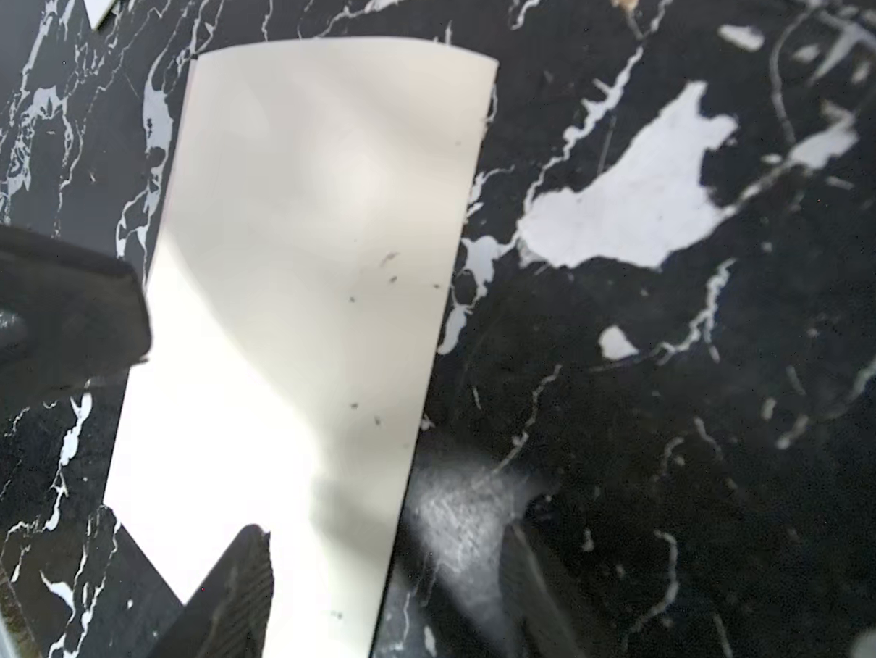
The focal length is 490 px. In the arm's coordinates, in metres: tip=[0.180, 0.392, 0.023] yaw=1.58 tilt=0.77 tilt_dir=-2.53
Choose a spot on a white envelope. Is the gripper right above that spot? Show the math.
White envelope: at (329, 137)
Going straight down, the gripper lands at: (421, 523)
Offset right in the picture ≈ -0.024 m
Offset up in the picture ≈ 0.086 m
Picture right, in the arm's axes = (cos(yaw), sin(yaw)) = (cos(1.58), sin(1.58)) = (-0.009, 1.000)
Picture up, in the arm's axes = (-sin(yaw), cos(yaw)) = (-1.000, -0.009)
Move = offset right · picture right + offset up · picture up = -0.024 · (-0.009, 1.000) + 0.086 · (-1.000, -0.009) = (-0.086, -0.025) m
Target = tip + move = (0.180, 0.392) + (-0.086, -0.025) = (0.094, 0.367) m
Length of the move = √((-0.086)² + (-0.025)²) = 0.090 m
Lined up (within 0.02 m)? 0.090 ≥ 0.02, so no
